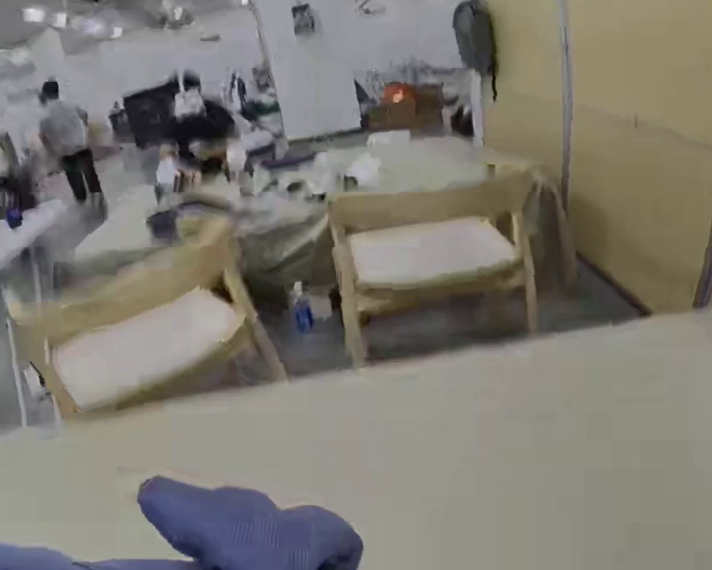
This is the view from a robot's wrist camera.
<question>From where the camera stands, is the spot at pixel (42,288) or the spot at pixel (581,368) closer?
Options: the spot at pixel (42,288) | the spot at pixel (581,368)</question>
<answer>the spot at pixel (581,368)</answer>
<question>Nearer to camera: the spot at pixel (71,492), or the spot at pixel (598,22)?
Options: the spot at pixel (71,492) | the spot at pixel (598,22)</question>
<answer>the spot at pixel (71,492)</answer>
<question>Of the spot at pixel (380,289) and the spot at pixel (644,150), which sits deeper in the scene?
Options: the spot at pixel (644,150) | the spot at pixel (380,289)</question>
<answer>the spot at pixel (644,150)</answer>
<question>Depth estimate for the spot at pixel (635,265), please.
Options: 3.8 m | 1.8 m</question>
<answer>1.8 m</answer>
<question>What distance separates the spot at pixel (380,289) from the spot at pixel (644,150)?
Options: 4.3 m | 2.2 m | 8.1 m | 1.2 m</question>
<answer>1.2 m</answer>
